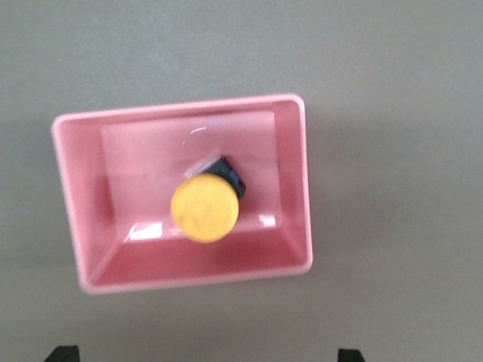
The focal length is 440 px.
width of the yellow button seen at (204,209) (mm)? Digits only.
38
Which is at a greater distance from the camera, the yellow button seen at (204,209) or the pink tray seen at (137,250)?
pink tray
